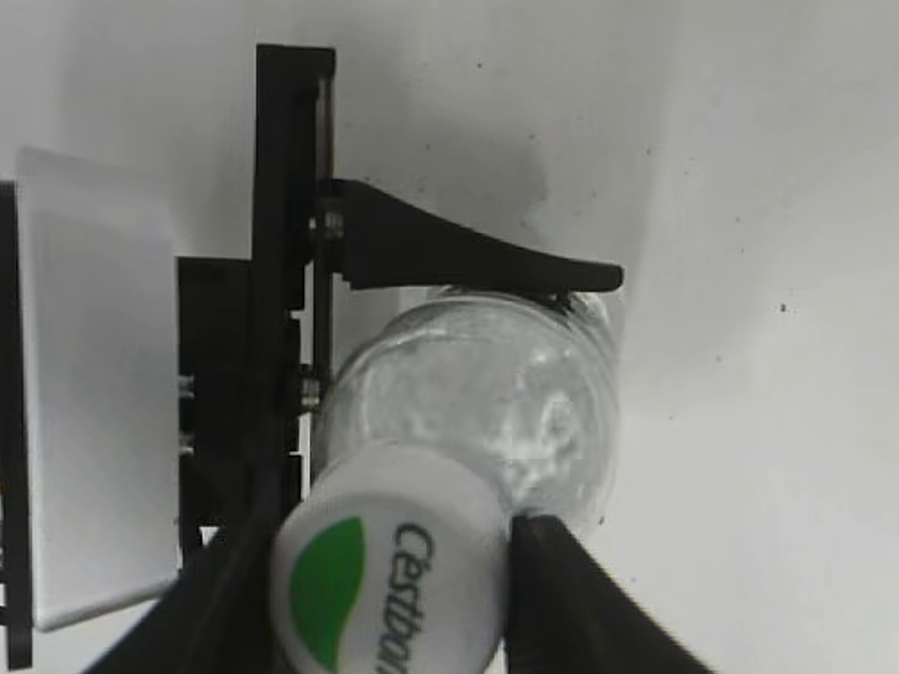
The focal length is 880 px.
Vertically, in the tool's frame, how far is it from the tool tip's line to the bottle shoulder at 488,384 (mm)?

Up by 6 mm

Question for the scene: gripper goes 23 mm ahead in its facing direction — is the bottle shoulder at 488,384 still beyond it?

Yes

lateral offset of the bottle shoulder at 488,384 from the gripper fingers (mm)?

Right by 19 mm

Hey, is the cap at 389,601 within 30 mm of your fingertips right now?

Yes

